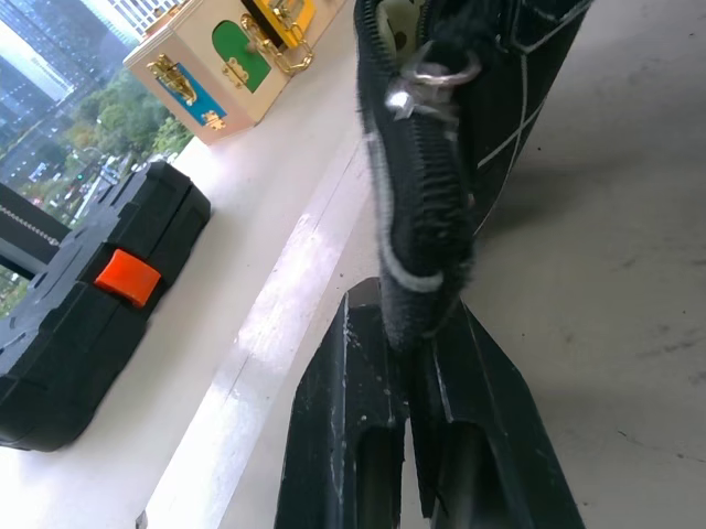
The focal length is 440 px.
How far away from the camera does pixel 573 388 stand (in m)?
0.126

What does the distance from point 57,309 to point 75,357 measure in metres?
0.032

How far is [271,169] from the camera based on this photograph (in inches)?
13.62

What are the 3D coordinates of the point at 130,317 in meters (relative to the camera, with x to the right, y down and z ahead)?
(-0.148, 0.033, 0.292)

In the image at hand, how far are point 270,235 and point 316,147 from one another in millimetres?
83

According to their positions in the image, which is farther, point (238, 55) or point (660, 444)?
point (238, 55)

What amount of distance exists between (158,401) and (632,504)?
0.224 meters

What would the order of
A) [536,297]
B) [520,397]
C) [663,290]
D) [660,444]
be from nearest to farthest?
[520,397], [660,444], [663,290], [536,297]

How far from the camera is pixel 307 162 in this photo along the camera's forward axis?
0.316 m

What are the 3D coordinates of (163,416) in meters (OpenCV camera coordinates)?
(-0.100, 0.078, 0.230)

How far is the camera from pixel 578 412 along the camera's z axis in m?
0.121

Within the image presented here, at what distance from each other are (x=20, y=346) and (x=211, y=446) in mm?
155

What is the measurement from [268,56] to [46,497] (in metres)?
0.405

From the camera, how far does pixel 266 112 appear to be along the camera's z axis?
0.437 m

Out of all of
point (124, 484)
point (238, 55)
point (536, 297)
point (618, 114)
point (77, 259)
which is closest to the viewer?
point (536, 297)

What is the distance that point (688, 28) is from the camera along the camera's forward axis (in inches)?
7.24

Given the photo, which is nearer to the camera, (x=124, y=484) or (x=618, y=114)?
(x=618, y=114)

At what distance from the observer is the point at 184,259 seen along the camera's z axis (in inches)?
13.09

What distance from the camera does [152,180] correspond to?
32.9 centimetres

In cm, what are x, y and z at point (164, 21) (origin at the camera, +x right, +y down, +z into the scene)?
(-17.6, -23.3, 40.6)

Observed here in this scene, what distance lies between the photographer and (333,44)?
1.488 feet

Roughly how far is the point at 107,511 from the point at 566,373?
21.5 centimetres

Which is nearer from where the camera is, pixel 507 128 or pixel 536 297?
pixel 507 128
